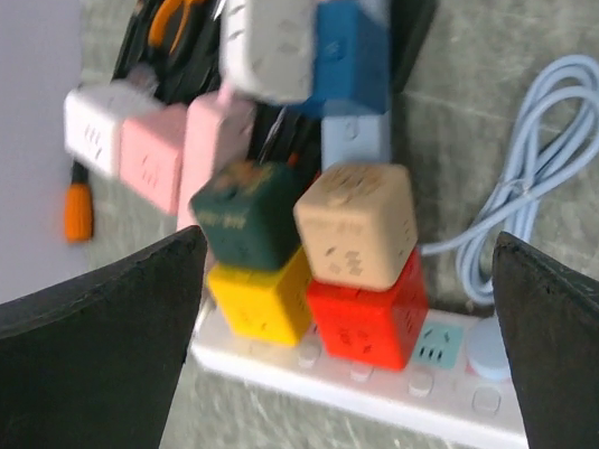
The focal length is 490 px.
1. Relative to my fingertips, how far to the side is the white power strip at [433, 399]? (in centimetres) Don't use digits.
right by five centimetres
2. Does the blue cube socket at [351, 63] lie closer than 30 centimetres to the tips of the claw? (yes/no)
yes
3. does the plug at [354, 214] fall within 23 centimetres of gripper tips
(yes/no)
yes
